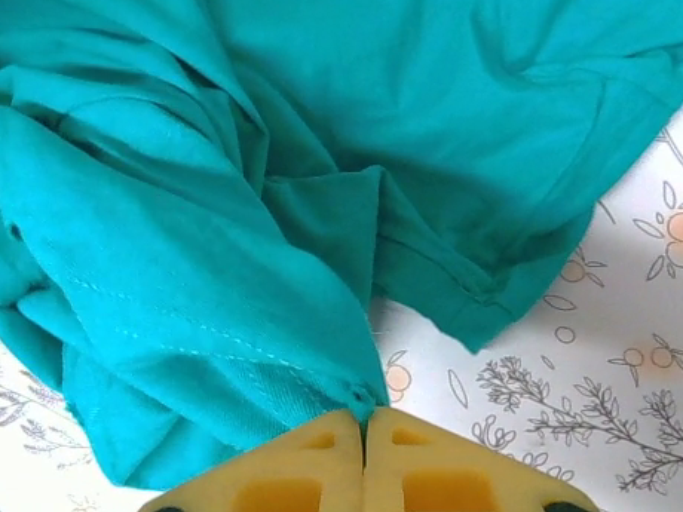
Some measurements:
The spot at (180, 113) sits 15.9 cm from the camera.
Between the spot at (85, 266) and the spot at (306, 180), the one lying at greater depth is the spot at (306, 180).
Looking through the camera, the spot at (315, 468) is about 7.4 cm away.
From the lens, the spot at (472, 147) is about 20.6 cm away.
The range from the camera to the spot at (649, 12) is 20.5 cm.
